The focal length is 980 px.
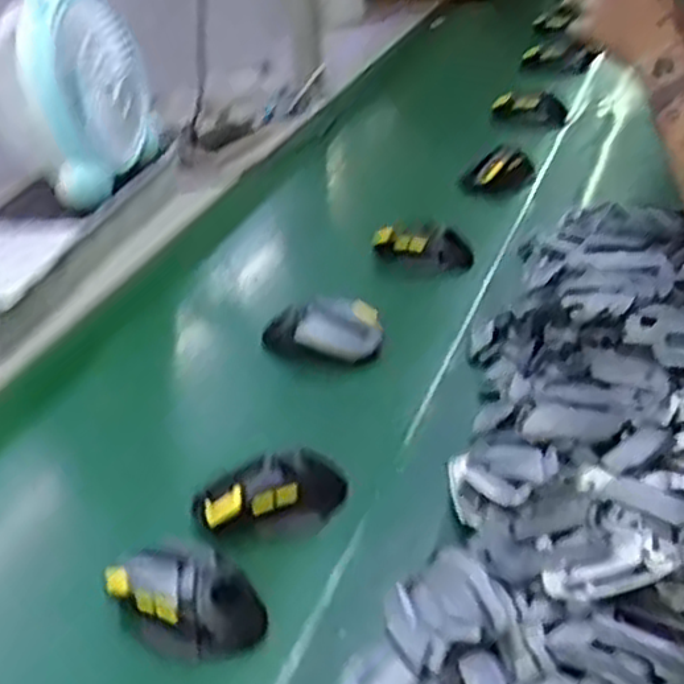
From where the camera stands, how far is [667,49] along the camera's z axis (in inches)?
37.45

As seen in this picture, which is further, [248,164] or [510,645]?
[248,164]

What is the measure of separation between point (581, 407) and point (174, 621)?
0.355m

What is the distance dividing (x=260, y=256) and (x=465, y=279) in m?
0.744

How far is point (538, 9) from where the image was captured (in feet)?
5.849

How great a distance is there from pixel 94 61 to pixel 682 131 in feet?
2.034

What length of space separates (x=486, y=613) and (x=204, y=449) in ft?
2.582

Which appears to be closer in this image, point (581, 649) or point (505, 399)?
point (581, 649)

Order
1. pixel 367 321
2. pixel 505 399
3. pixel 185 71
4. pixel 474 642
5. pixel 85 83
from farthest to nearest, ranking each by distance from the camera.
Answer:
pixel 185 71
pixel 85 83
pixel 367 321
pixel 505 399
pixel 474 642

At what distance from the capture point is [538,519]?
0.666m

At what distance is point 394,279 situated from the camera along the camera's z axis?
1.102 m

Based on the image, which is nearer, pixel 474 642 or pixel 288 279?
pixel 474 642

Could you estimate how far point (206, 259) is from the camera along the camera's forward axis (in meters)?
1.784

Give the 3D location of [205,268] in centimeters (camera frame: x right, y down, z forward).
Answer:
(-25.0, -13.4, 179.4)

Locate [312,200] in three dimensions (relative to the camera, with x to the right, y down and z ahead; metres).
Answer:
(-0.049, -0.234, 1.629)

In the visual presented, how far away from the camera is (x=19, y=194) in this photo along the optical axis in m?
1.103

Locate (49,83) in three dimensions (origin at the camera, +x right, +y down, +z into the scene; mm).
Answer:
(-308, -272, 1037)

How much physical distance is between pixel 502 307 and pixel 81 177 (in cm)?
49.0

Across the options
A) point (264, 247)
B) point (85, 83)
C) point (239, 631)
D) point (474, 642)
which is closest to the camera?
point (474, 642)

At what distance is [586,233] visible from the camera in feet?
3.458

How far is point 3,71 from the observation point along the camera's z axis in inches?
41.89

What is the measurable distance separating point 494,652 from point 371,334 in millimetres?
400

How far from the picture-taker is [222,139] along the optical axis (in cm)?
143.5
